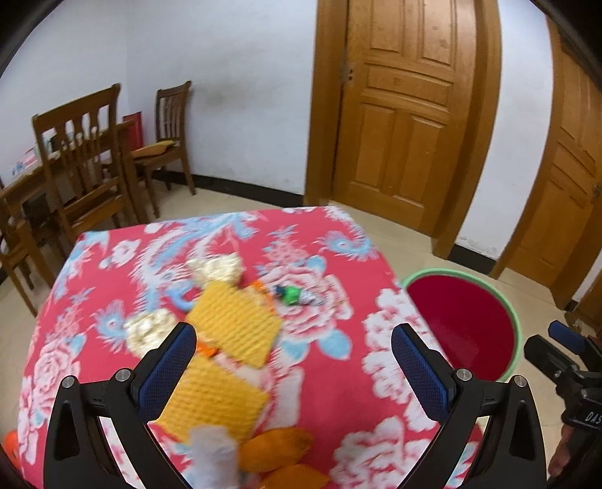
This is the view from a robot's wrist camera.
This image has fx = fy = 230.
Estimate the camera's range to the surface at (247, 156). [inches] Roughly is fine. 58 inches
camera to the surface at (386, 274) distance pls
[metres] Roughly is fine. 0.32 metres
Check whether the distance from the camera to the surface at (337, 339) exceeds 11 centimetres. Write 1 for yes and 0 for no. 1
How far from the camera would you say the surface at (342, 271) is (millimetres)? 319 millimetres
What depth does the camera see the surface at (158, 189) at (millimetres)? 1813 millimetres
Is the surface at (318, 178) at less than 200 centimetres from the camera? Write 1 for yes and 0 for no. 1
